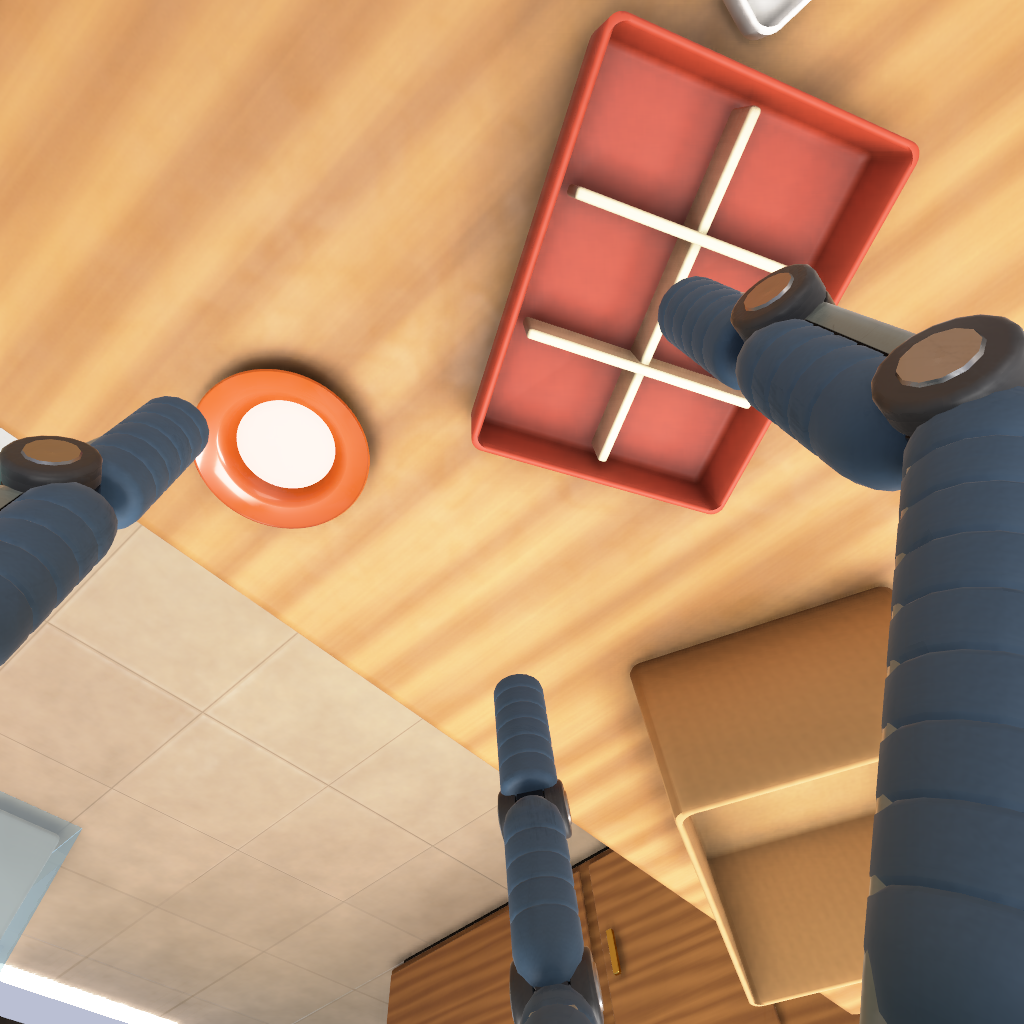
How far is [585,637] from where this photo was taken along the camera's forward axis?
511mm

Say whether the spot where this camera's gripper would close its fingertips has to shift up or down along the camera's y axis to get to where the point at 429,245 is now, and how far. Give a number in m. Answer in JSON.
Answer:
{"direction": "up", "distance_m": 0.149}

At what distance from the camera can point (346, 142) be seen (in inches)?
13.02

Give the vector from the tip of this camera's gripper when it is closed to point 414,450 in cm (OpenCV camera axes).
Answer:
(-5.3, -3.8, 25.4)

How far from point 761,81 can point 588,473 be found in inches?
8.38

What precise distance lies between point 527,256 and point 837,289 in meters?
0.170

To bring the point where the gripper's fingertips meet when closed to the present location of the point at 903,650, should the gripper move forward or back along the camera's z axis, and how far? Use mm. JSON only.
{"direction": "back", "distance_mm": 112}

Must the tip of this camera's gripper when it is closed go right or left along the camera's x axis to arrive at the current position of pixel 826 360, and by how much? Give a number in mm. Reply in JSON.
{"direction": "right", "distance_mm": 55}

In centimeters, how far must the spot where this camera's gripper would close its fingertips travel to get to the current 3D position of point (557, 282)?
24.3

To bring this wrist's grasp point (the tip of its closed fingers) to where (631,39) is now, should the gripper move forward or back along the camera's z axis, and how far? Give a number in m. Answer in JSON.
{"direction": "forward", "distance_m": 0.133}

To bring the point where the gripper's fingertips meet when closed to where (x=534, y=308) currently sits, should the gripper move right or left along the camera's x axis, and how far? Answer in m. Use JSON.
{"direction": "right", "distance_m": 0.026}

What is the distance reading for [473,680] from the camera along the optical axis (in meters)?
0.527

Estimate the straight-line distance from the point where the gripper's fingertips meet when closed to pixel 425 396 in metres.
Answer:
0.250

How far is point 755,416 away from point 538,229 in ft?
0.579

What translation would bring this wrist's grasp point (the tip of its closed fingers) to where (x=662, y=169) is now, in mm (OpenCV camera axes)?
(94, -183, 175)

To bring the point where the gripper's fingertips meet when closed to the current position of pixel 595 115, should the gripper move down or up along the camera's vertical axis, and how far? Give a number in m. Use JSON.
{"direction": "up", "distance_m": 0.203}

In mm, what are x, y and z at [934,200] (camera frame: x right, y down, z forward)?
(244, -180, 363)

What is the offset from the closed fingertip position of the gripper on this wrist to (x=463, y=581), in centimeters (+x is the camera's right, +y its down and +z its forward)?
(-2.4, 5.7, 30.9)

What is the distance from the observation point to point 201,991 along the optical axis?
8.162ft

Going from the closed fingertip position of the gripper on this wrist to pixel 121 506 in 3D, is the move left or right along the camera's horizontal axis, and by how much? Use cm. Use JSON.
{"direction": "left", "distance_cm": 6.1}
